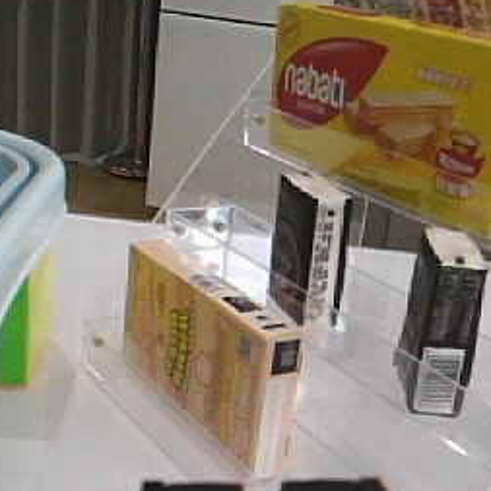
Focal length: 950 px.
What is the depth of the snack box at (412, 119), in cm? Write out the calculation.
Real span ≈ 9.2 cm
Opposite edges: (398, 202), (429, 24)
Apparent span = sqrt((429 - 398)^2 + (202 - 24)^2) = 181 px
Depth = focal length * real span / apparent span = 950 * 9.2 / 181 = 48.3 cm
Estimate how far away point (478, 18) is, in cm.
50.8
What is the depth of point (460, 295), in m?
0.410
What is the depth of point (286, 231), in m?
0.522
